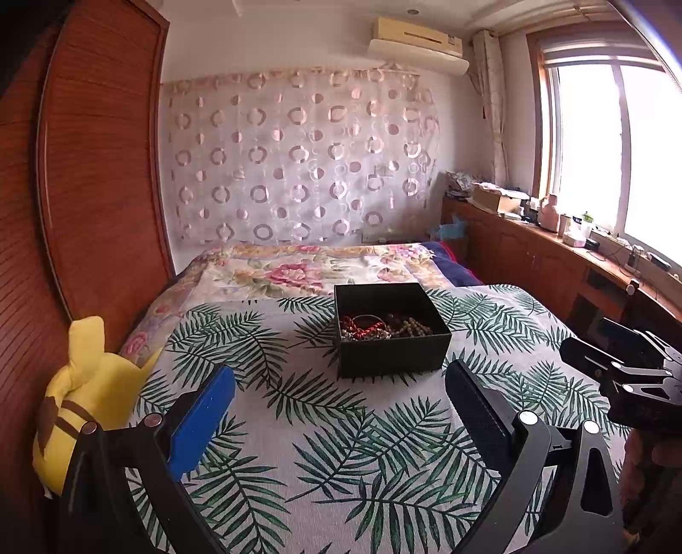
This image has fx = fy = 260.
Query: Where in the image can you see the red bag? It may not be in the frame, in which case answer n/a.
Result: n/a
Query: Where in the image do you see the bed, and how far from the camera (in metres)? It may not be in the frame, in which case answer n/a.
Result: (x=341, y=448), 0.21 m
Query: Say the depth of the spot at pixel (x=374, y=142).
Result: 1.86 m
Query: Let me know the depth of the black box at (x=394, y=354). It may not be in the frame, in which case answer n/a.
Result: 0.28 m
